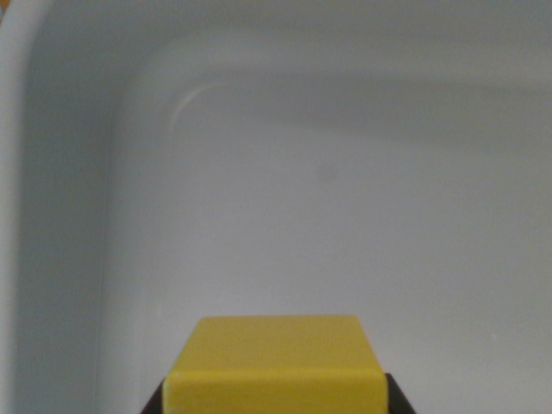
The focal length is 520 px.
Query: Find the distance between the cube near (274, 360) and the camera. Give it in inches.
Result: 4.4 inches
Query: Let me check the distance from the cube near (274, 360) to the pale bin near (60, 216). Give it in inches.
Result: 9.6 inches
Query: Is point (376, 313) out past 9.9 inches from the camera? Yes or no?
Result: yes
